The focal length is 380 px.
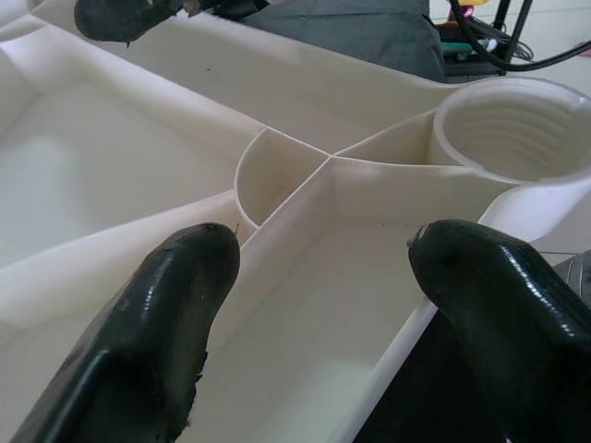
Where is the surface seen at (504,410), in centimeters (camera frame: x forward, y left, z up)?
(6.7, -3.6, -3.4)

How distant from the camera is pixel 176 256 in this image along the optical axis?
74 millimetres

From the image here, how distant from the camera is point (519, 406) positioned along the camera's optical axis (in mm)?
63

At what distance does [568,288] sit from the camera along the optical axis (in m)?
0.064

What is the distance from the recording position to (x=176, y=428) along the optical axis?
66 millimetres

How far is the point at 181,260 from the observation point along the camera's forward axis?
0.074 meters

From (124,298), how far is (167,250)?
0.60 inches

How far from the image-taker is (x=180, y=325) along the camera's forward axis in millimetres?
65

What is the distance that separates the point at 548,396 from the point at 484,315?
1.7 cm

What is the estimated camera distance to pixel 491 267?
0.231 ft

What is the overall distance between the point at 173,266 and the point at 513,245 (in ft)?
0.211

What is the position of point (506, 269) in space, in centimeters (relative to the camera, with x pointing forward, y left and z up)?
(6.7, -3.6, -0.9)

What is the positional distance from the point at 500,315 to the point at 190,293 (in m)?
0.057

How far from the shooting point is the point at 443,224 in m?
0.090

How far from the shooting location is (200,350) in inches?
3.01

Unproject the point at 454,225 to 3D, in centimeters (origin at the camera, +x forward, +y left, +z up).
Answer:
(8.6, -3.4, -0.2)
